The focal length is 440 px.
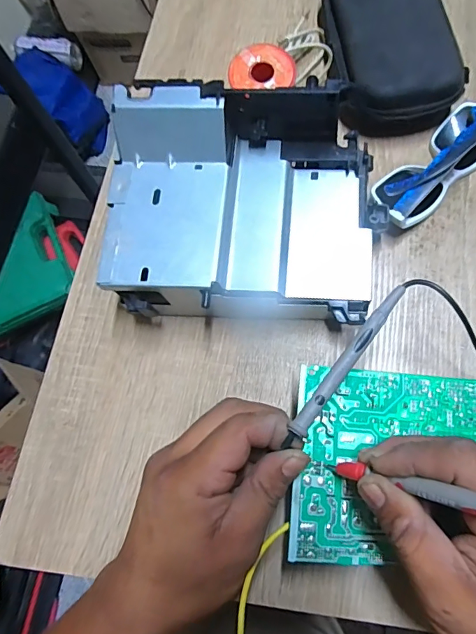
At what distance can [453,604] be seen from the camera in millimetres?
181

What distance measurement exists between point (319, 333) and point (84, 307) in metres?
0.19

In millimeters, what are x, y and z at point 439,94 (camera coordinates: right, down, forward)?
(165, -180, 339)

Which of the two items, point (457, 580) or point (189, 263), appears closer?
point (457, 580)

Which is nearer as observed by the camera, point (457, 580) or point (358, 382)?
point (457, 580)

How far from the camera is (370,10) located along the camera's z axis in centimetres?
36.3

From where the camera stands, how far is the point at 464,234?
0.34 metres

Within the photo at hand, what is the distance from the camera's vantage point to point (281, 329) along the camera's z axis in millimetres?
336

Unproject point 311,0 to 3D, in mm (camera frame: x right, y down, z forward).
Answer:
(78, -319, 443)

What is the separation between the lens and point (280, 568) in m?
0.28

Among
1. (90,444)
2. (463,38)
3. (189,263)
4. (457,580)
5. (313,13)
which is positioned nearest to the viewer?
(457,580)

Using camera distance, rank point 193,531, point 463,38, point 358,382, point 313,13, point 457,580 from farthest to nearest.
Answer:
point 313,13 → point 463,38 → point 358,382 → point 193,531 → point 457,580

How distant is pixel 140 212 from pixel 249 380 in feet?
0.47

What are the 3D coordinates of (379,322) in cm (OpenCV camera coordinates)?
(8.8, 0.3, 25.6)

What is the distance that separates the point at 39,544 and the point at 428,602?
25.5cm

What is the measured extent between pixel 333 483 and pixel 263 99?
25.5cm

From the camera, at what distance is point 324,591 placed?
0.27m

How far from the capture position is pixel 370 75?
0.35 metres

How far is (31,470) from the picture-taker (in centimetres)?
33.1

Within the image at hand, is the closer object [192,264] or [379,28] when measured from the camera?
[192,264]

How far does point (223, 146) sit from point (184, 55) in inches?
7.58

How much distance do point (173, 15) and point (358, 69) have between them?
225mm

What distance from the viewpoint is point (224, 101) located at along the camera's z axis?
302 millimetres
